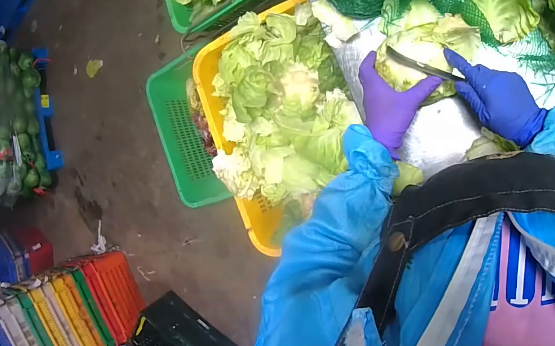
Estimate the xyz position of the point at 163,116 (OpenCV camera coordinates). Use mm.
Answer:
(-440, -214, 1267)

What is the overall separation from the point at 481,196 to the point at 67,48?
2.250 meters

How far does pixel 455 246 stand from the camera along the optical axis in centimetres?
21.2

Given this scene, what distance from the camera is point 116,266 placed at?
184.7 centimetres

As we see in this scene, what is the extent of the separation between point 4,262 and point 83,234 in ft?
3.113

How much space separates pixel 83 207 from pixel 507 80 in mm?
2274

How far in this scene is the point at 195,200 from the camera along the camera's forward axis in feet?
4.176

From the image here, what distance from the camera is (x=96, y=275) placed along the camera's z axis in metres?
1.705

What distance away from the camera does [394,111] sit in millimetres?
405

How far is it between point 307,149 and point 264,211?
13.30 inches

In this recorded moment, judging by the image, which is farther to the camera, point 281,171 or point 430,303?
point 281,171

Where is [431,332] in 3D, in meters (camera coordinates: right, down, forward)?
(0.086, 0.093, 0.170)

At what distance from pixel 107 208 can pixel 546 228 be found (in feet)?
6.878

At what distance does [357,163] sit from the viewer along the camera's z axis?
1.297 ft

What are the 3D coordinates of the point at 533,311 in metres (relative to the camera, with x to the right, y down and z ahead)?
(0.160, 0.092, 0.163)

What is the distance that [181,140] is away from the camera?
131.6 centimetres

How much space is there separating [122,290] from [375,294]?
200.1 cm

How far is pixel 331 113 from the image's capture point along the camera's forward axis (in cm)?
64.7

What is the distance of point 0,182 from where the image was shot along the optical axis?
1.604m
